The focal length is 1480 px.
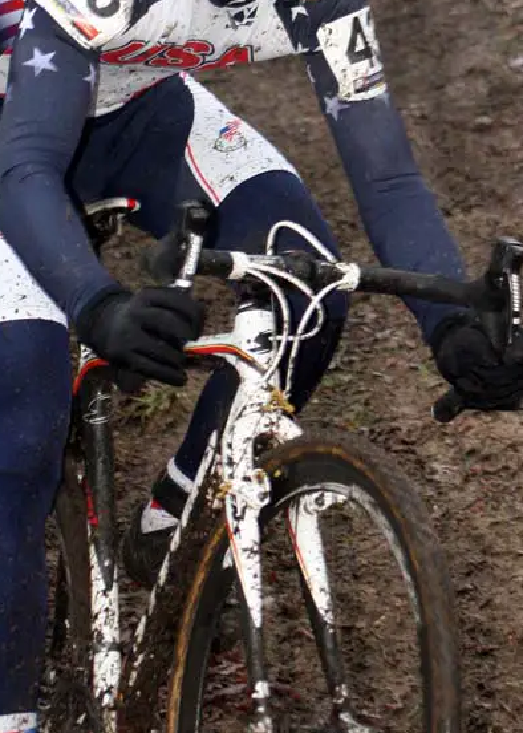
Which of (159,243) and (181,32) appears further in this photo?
(181,32)

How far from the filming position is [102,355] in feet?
10.2

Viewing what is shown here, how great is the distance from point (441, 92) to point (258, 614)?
6158 mm

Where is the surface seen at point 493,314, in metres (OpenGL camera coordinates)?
(0.52, 0.12, -3.29)

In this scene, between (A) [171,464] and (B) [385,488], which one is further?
(A) [171,464]

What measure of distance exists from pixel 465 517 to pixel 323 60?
2.11 meters

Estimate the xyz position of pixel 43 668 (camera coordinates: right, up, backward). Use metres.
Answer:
(-0.60, -0.83, -4.06)

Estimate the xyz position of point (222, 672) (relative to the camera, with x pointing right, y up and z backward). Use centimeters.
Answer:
(-10, -79, -381)

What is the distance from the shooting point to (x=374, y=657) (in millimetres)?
3818

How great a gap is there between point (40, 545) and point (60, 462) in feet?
0.74

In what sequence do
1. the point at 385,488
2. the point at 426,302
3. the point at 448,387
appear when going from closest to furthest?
the point at 385,488 → the point at 426,302 → the point at 448,387

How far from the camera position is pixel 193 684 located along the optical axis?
11.5 feet

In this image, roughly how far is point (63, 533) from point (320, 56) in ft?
4.92

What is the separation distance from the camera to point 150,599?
375 centimetres

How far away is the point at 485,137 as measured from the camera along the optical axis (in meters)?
8.33

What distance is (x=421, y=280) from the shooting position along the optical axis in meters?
3.22

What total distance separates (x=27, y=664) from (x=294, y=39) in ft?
6.08

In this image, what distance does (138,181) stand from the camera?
4.42 metres

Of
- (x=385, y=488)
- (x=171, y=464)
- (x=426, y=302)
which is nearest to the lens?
(x=385, y=488)

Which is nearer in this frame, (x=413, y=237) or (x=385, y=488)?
(x=385, y=488)

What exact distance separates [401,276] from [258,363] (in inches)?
15.9

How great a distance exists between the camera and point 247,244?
157 inches

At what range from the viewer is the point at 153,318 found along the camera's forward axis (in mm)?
3026
